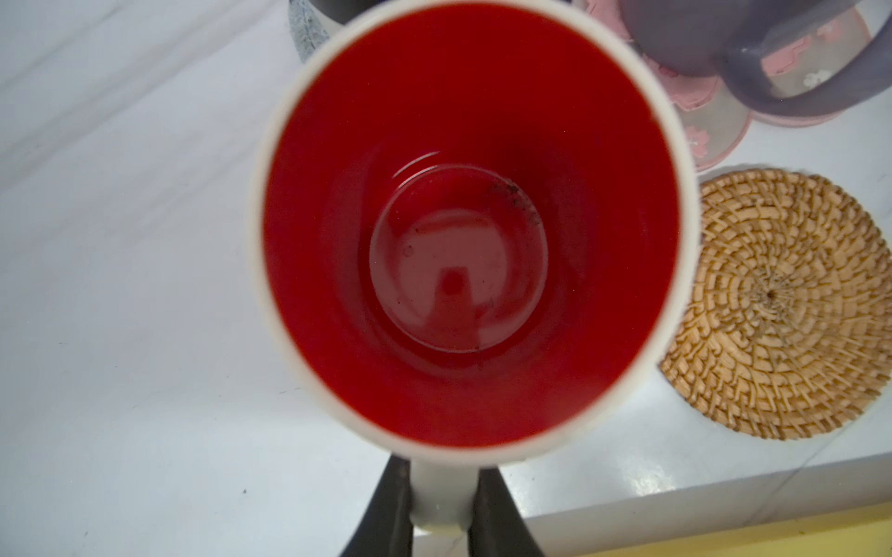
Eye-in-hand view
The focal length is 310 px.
Input: The red-lined mug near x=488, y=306: lateral and vertical shift needed to align the TCP?
Output: 21 millimeters right and 17 millimeters up
Input: gripper pushed 100 millimeters where it points... still short of the red-lined mug? (Y/N)
Output: N
